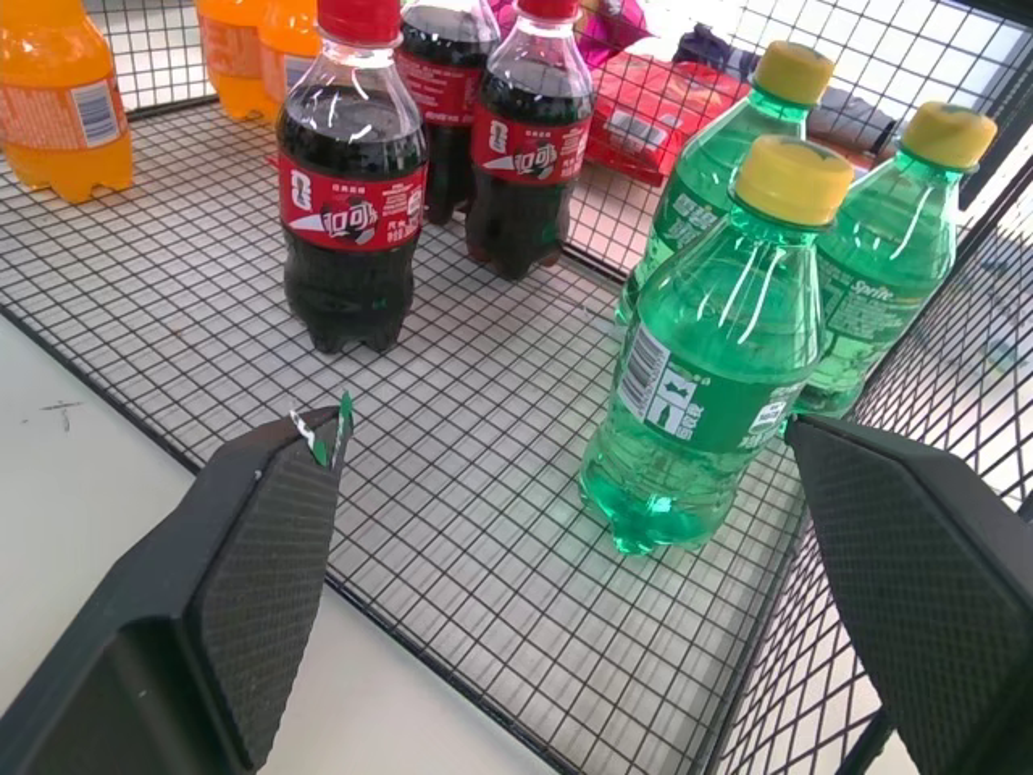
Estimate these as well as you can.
**how wide would u say the green soda bottle is
Answer in centimeters. Return JSON.**
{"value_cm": 5.8}

**Quick one: depth of the green soda bottle? Answer in centimeters. Return JSON.**
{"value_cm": 19.3}

**How long would a straight line from the cola bottles to the green soda bottle be? Answer in centimeters. Return JSON.**
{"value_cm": 15.3}

**How far into the scene is the cola bottles, counting from the camera? Answer in centimeters. Return JSON.**
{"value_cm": 25.4}

